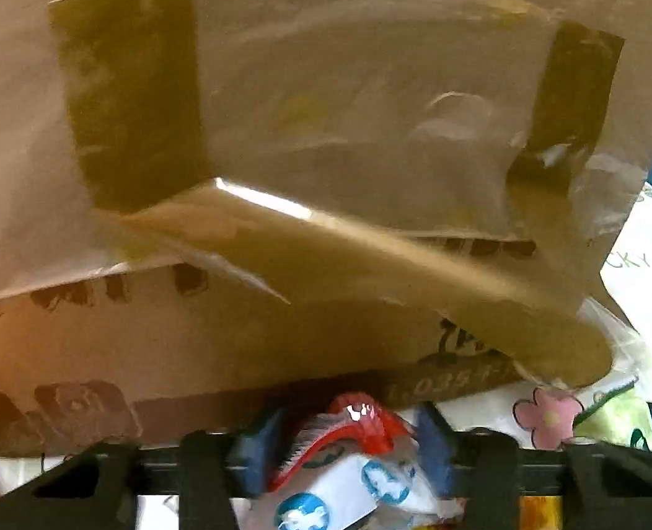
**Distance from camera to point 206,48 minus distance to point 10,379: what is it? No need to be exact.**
-0.04 meters

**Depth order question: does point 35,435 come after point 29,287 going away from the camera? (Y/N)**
Y

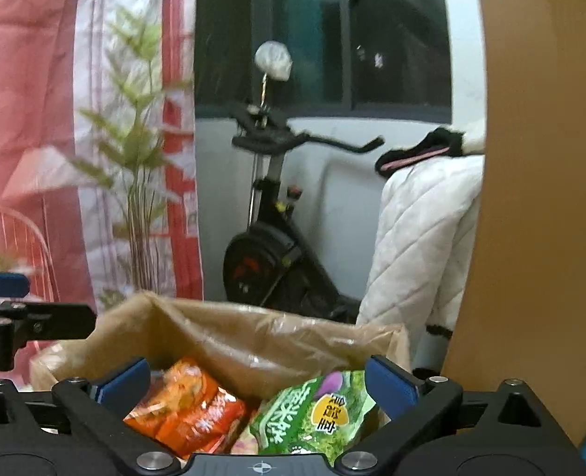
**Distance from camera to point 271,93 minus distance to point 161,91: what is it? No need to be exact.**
0.72 meters

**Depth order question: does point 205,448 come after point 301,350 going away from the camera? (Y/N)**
N

